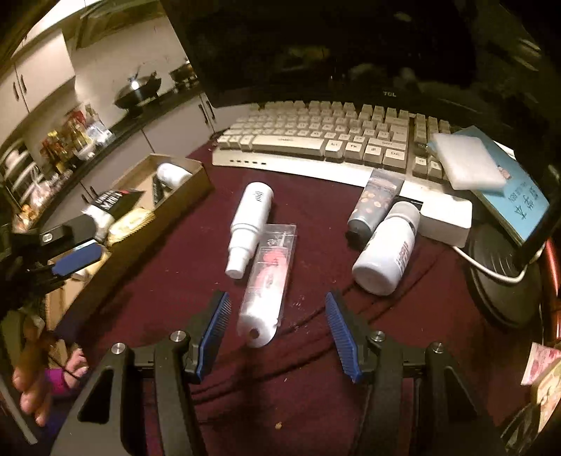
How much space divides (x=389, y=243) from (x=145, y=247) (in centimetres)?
25.3

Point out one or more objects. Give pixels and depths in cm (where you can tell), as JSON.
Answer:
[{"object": "white pill bottle", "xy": [386, 252], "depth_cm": 13.1}, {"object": "desk", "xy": [196, 266], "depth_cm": 20.0}, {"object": "clear blister pack", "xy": [267, 280]}, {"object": "beige keyboard", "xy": [316, 140], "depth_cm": 24.9}, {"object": "blue booklet", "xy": [515, 196]}, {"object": "dark tube", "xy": [372, 203], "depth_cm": 17.8}]

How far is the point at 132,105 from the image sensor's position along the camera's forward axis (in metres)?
0.85

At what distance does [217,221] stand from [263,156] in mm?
120

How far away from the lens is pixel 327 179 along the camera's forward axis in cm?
23.6

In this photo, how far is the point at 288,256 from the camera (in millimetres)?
168

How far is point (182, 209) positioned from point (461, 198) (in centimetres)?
31.2

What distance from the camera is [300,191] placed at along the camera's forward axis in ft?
0.77

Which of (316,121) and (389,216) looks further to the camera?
(316,121)

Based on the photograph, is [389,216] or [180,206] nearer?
[389,216]

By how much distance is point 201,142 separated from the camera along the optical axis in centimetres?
110.4

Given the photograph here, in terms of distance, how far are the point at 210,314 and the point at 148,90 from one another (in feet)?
4.35

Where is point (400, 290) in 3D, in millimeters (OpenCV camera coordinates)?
(92, 40, 142)

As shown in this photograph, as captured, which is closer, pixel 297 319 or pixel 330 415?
pixel 330 415

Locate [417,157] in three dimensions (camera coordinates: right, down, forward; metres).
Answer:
(0.155, -0.090, 0.193)

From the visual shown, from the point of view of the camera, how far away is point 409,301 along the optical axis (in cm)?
13.4

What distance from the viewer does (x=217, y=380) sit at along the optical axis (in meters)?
0.13

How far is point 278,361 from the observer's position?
13.1cm
